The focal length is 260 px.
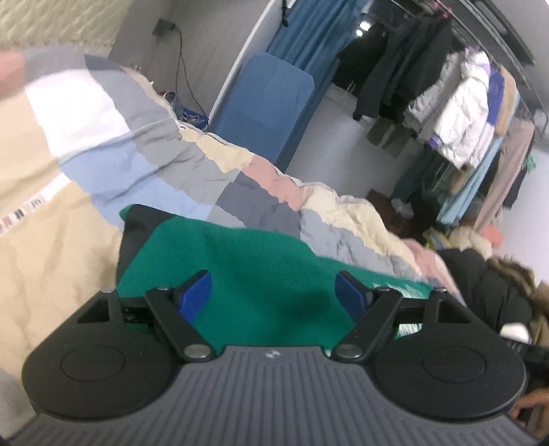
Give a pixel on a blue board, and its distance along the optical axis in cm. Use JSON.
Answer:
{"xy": [264, 103], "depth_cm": 118.9}

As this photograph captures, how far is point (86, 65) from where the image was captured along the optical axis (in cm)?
32.6

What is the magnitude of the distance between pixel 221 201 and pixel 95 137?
253 mm

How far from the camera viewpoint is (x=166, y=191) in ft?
1.323

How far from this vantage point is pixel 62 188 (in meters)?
0.240

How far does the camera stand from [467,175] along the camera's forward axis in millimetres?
1264

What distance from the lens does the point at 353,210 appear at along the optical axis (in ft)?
2.319

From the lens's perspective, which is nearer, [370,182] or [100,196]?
[100,196]

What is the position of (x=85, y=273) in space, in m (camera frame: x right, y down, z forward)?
(-0.192, 0.061, 0.199)

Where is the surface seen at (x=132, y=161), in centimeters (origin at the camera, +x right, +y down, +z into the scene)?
(-24.2, -8.7, 37.5)

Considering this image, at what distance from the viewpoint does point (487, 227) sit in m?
1.514

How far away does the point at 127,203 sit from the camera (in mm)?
326

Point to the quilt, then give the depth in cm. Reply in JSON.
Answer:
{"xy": [113, 148], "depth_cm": 34.9}

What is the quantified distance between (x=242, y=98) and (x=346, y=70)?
0.932 m

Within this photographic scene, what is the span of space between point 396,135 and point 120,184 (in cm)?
181.2

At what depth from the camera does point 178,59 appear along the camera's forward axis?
1034 mm

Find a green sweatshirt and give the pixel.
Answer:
[247, 271]

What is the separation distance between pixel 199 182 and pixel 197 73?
916 mm

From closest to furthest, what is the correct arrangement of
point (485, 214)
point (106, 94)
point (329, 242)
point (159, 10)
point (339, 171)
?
point (106, 94), point (329, 242), point (159, 10), point (485, 214), point (339, 171)

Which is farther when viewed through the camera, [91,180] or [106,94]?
[106,94]
